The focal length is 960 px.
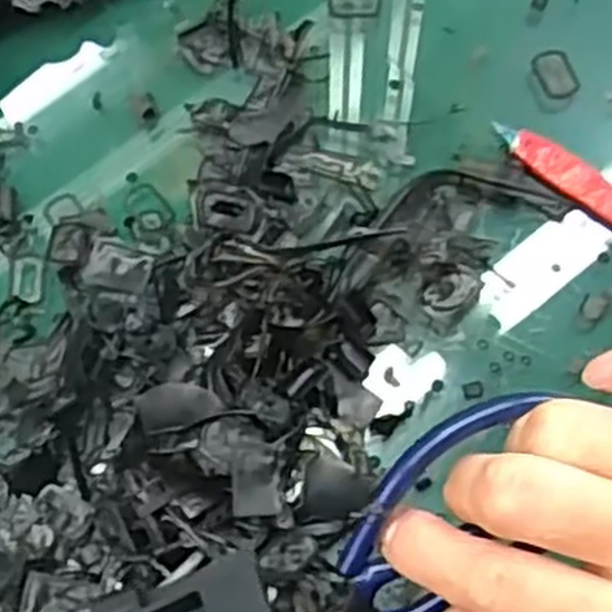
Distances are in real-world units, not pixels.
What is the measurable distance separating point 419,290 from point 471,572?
212 mm

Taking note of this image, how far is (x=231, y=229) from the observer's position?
1.347ft

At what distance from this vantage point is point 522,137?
44.4 centimetres

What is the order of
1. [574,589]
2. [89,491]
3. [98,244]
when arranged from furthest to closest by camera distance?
[98,244]
[89,491]
[574,589]

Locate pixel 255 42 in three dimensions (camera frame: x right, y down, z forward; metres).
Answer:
(-0.024, -0.122, 0.463)

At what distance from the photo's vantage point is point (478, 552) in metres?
0.218

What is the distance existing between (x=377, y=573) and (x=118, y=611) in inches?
3.18

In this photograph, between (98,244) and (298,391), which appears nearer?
(298,391)

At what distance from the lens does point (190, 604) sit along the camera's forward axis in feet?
0.886

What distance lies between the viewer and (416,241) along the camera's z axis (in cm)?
41.7

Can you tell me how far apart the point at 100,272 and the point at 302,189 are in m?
0.097

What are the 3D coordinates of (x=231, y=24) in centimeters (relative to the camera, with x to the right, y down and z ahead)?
(-3.5, -13.2, 46.7)

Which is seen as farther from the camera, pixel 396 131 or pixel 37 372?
pixel 396 131

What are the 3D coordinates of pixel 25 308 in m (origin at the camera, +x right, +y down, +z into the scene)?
(-0.122, 0.001, 0.415)

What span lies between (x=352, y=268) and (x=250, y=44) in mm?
131

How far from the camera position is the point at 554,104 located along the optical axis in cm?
45.8

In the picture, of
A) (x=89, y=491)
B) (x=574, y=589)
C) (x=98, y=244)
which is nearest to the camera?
(x=574, y=589)

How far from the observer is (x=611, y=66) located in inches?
18.31

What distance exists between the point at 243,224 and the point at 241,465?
4.24 inches

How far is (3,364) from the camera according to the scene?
406mm

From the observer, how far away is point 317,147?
445mm

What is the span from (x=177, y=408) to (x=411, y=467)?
0.508 feet
